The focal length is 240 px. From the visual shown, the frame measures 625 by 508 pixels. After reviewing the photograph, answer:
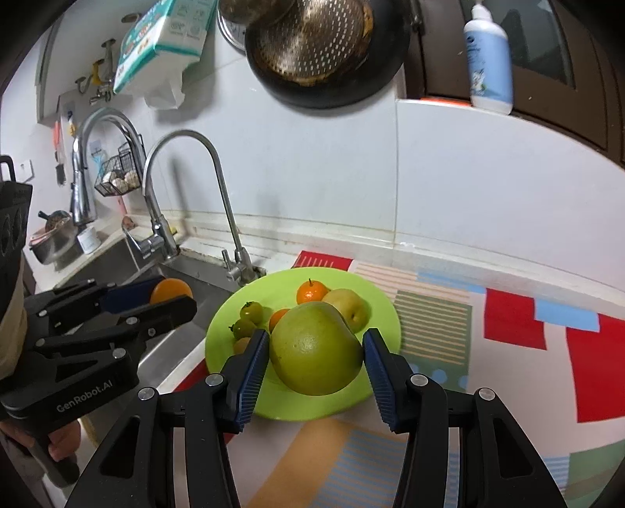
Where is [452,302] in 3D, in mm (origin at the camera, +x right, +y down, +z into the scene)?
(179, 44, 278)

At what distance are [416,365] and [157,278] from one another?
0.251m

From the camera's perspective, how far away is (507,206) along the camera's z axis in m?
0.228

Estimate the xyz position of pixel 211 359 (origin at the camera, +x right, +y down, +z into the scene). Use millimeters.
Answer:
(-111, 97, 227)

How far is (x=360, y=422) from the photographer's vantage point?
0.180 metres

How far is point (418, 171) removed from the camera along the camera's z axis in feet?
0.878

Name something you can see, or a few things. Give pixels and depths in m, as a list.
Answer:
- big green pomelo [316,349]: 0.097 m
- patterned mat [508,351]: 0.204 m

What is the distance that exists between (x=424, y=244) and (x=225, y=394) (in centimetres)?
31.9

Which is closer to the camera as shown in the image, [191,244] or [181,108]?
[181,108]

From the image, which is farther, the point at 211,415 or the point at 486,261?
the point at 486,261

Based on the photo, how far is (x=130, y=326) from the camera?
0.306ft

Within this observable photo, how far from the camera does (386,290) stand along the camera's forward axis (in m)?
0.314

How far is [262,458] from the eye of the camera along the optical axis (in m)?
0.156

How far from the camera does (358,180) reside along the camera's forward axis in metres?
0.314

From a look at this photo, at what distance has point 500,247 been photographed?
0.261 m

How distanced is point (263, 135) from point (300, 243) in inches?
7.59

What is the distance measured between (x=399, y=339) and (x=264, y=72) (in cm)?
36.5

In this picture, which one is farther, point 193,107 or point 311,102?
point 193,107
